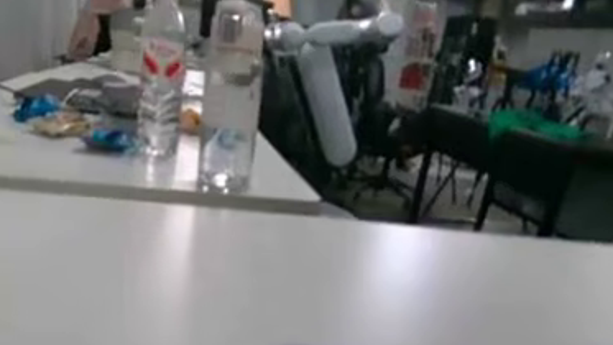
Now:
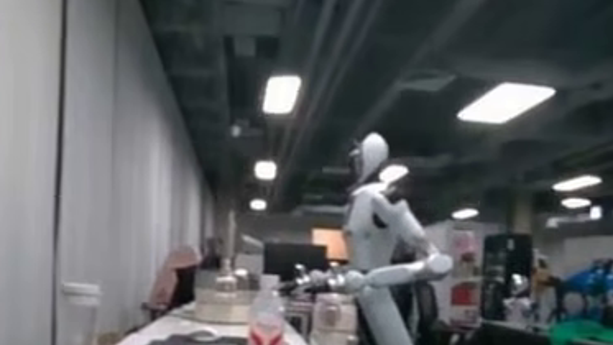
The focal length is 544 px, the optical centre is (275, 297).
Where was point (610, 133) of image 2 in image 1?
out of view
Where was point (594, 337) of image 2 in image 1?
[531, 127]
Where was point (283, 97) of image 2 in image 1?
out of view
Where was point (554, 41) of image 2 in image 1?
out of view
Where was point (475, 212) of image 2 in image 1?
out of view
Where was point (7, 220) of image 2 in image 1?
out of view
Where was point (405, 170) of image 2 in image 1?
out of view
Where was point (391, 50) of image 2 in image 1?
out of view
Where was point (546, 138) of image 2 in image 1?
out of view
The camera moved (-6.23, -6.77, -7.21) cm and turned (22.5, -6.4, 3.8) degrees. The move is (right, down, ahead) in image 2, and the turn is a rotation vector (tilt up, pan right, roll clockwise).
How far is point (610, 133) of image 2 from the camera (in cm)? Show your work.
Same point in image 1: out of view, so can't triangulate
Depth by eye: about 660.3 cm
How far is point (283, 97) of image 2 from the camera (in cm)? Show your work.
Same point in image 1: out of view, so can't triangulate
Depth by eye: about 607.2 cm
